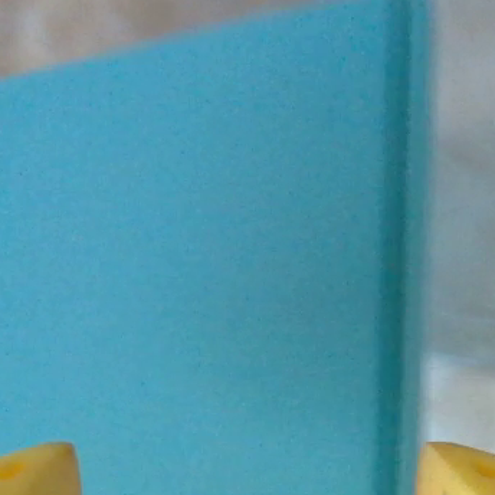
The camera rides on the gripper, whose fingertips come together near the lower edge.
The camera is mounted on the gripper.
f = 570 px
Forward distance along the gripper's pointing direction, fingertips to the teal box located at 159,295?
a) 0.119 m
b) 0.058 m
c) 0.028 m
b
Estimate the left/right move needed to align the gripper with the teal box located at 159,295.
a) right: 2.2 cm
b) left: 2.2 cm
b
